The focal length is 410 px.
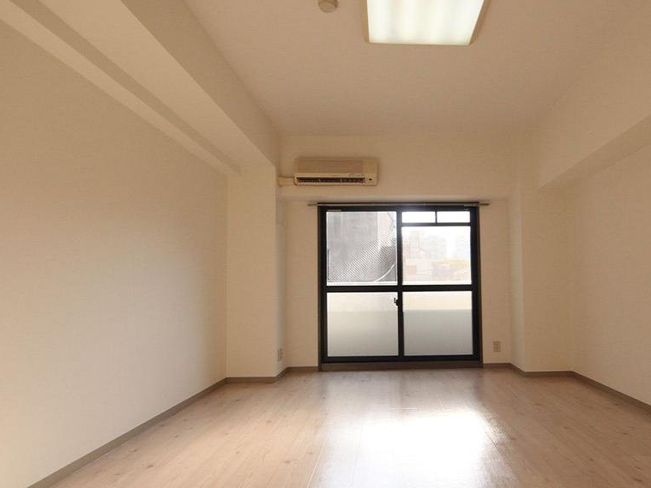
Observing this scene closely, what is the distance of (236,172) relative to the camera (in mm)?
5020

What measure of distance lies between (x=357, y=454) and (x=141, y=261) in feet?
7.00

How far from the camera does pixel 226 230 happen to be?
499cm

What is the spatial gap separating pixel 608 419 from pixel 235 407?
318cm

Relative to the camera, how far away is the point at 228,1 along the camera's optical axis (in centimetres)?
293

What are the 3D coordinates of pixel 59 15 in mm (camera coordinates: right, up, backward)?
(-1262, 1117, -2413)

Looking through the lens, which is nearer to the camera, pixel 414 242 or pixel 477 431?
pixel 477 431

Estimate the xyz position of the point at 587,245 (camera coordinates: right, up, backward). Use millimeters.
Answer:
(2832, -13, -3994)

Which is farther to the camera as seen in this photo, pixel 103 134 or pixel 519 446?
pixel 103 134

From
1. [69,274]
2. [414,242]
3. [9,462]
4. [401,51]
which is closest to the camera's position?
[9,462]

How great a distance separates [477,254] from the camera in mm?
5114

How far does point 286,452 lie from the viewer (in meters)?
2.70

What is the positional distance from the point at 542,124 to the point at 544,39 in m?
1.53

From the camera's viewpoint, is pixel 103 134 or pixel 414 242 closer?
pixel 103 134

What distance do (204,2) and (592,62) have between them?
296 cm

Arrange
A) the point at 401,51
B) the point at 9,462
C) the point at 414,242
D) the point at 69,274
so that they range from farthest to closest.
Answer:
1. the point at 414,242
2. the point at 401,51
3. the point at 69,274
4. the point at 9,462

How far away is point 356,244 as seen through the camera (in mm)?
5425

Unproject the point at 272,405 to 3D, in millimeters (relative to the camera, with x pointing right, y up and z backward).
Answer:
(-444, -1496, -3887)

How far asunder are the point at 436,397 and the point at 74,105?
352 centimetres

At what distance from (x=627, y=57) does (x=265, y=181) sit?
368 centimetres

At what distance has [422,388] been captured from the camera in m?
4.17

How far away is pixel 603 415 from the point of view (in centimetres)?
292

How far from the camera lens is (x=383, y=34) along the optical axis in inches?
120
